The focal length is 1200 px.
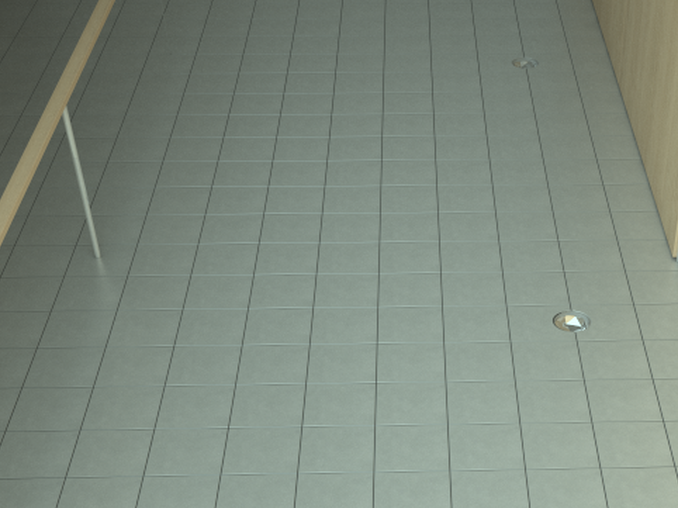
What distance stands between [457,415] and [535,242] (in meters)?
1.60

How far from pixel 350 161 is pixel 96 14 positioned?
5.13 feet

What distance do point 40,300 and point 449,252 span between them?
2.11 m

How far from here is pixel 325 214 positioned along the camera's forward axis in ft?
23.0

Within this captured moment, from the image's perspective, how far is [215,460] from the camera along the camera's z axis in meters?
5.17

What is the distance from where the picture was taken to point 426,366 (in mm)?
5696

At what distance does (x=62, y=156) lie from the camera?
7754 mm

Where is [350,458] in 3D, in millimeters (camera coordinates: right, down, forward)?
(40, 855, 5132)

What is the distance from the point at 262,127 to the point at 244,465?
3308 millimetres

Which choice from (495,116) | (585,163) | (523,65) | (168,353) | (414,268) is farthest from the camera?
(523,65)

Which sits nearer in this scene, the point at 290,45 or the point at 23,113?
the point at 23,113

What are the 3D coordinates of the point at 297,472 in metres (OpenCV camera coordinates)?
(-0.19, 0.90, 5.07)

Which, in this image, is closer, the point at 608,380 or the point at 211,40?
the point at 608,380

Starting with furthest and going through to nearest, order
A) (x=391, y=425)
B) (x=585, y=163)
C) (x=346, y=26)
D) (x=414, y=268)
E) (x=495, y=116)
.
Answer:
(x=346, y=26) > (x=495, y=116) > (x=585, y=163) > (x=414, y=268) > (x=391, y=425)

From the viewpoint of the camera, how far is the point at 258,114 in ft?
26.9

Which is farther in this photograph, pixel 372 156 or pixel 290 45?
pixel 290 45

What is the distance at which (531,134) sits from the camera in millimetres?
7809

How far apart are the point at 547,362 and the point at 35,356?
2.42 meters

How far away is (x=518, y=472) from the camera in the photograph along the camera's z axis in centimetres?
499

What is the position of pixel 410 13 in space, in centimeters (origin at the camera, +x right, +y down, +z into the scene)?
(55, -171, 963)

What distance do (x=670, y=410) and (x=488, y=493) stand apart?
3.34 ft

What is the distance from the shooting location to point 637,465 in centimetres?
498

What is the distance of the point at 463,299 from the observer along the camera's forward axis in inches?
244
